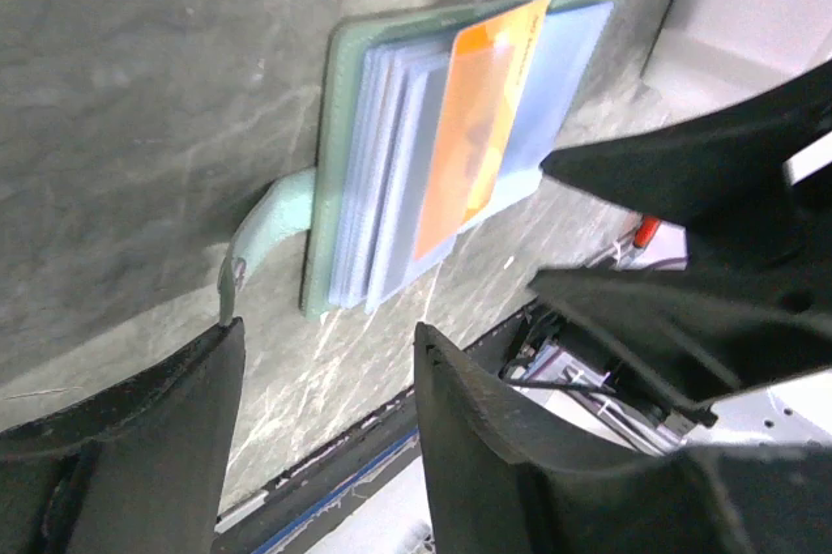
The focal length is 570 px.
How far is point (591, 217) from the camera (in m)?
0.45
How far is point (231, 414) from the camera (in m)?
0.14
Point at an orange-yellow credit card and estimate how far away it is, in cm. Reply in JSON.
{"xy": [493, 46], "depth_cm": 17.1}
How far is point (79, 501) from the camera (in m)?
0.06
